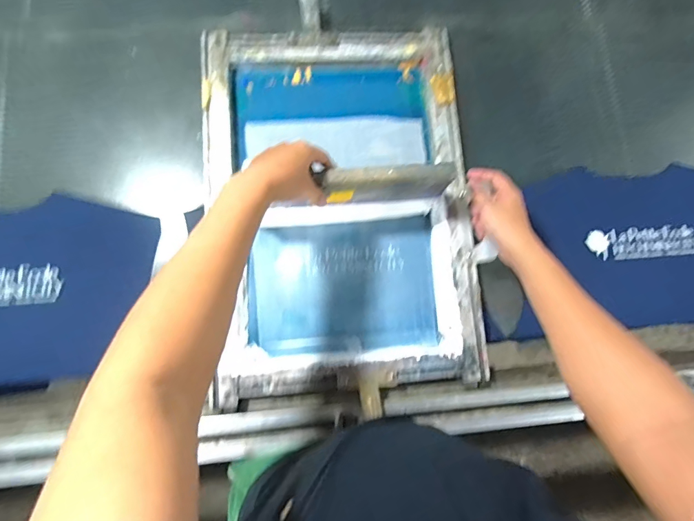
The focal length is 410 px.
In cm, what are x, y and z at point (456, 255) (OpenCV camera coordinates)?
(16.6, -0.8, 63.0)

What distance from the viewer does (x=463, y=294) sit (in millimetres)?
622

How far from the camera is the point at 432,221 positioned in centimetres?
66.1

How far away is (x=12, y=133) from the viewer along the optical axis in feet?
2.08

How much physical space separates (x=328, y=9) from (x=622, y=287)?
0.79 metres

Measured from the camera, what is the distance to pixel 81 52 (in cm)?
66.5

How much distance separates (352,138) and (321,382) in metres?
0.39

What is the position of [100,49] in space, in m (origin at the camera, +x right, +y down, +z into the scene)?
(-0.396, -0.340, 0.666)

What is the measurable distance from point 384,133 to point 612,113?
0.42 m

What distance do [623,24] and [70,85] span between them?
97.8cm

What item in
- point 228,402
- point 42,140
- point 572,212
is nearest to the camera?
point 228,402

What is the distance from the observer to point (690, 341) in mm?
1473

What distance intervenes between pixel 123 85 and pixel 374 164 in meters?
0.42

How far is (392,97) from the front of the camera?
0.70 meters

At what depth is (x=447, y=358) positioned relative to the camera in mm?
603

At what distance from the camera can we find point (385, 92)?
70.4 centimetres

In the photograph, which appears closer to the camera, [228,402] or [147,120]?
[228,402]

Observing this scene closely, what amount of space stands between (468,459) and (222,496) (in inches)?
14.54

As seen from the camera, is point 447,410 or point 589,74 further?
point 589,74

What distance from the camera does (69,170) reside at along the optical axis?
62.9 centimetres

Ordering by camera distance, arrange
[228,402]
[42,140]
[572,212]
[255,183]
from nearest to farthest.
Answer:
1. [255,183]
2. [228,402]
3. [42,140]
4. [572,212]

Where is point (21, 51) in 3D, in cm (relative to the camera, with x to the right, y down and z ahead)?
(-51.9, -33.4, 66.1)

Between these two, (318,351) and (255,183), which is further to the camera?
(318,351)
